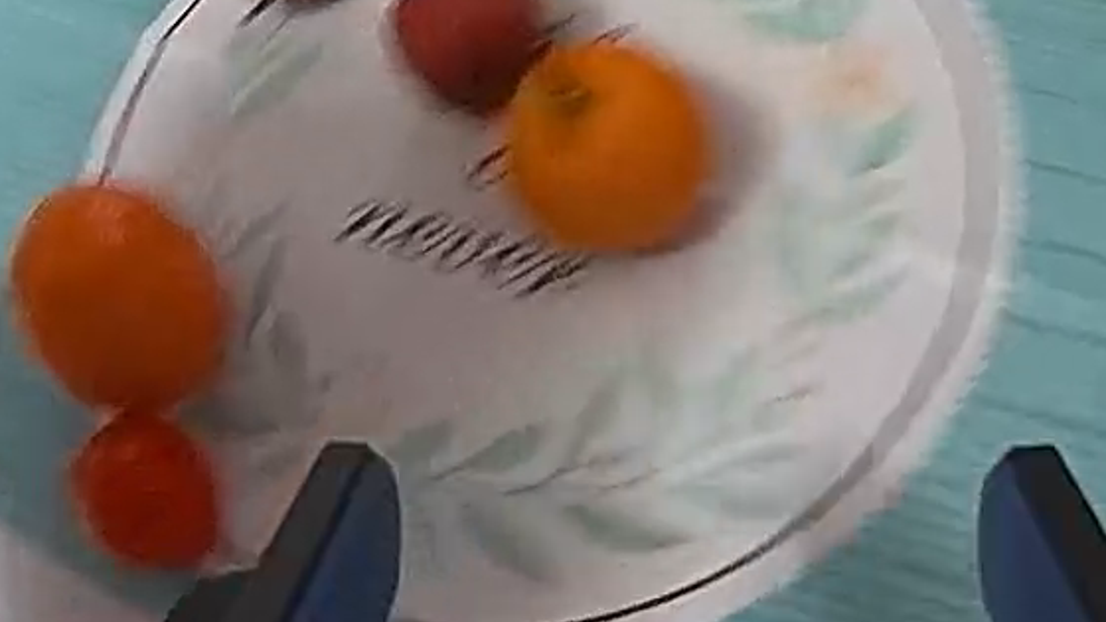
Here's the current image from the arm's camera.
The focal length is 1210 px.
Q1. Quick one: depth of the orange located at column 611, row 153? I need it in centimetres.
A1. 20.7 centimetres

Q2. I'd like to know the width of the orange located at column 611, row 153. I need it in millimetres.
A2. 36 millimetres

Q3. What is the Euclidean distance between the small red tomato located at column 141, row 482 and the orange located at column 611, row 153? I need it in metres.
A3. 0.103 metres

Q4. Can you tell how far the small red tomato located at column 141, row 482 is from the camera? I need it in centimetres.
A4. 19.3 centimetres

